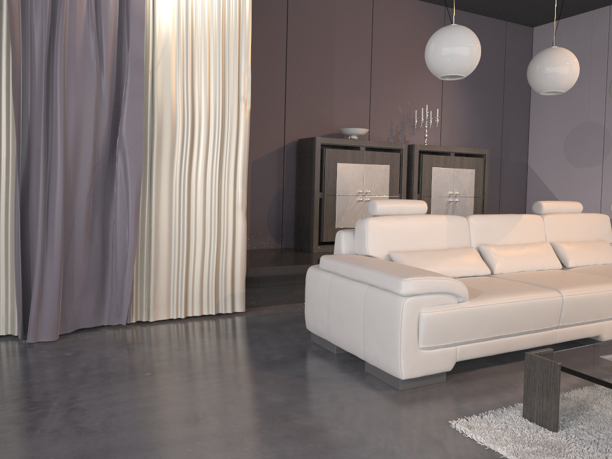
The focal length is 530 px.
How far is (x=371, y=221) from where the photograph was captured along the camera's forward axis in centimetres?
311

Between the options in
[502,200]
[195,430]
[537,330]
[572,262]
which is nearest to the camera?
[195,430]

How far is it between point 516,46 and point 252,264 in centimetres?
463

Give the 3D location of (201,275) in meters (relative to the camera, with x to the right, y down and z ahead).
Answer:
(-0.72, 0.49, 3.63)

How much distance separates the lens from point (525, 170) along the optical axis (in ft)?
22.3

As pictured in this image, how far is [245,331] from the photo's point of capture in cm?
335

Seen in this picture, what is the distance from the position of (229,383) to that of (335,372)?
54cm

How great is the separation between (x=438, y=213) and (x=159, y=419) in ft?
13.5

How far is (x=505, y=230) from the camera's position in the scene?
3597 millimetres

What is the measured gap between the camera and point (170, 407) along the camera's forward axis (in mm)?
2201

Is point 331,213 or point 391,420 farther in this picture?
point 331,213

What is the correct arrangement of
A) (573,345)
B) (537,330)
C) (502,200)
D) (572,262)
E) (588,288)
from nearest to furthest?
(537,330) < (588,288) < (573,345) < (572,262) < (502,200)

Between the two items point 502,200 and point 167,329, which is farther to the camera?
point 502,200

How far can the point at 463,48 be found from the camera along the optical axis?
2.83 metres

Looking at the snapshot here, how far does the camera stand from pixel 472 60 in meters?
2.87

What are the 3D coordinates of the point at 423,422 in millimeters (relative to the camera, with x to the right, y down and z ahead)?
(469, 877, 2116)

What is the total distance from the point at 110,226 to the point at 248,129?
1.15 meters

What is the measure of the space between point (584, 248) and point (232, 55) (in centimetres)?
285

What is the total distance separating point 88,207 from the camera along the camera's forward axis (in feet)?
10.3

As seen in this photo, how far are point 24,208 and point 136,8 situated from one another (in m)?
1.36

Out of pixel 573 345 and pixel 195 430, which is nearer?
pixel 195 430

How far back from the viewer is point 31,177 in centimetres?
300

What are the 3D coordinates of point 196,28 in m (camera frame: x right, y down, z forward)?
(-0.74, -1.17, 3.55)
